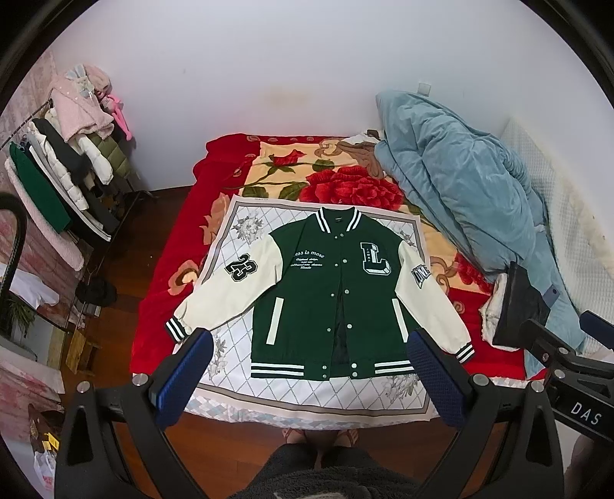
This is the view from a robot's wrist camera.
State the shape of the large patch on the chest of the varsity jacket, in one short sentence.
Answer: The patch is shaped like a capital letter L.
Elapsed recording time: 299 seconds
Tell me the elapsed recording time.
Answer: 299 seconds
Estimate depth: pixel (302, 170). Tell me briefly.
Answer: In camera coordinates, pixel (302, 170) has a depth of 107 cm.
How much distance lies between the white patterned cloth @ (307, 395) and the bed @ (165, 307), point to point? Answer in a sentence.
Answer: The bed @ (165, 307) lies at a distance from the white patterned cloth @ (307, 395) of about 54 cm.
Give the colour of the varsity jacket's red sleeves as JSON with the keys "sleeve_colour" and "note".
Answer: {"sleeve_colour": "cream", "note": "The sleeves are not red; they are cream-white."}
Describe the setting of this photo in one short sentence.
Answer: It is a bedroom with a dark wooden floor, pale walls and clothes hanging on a rack at the left.
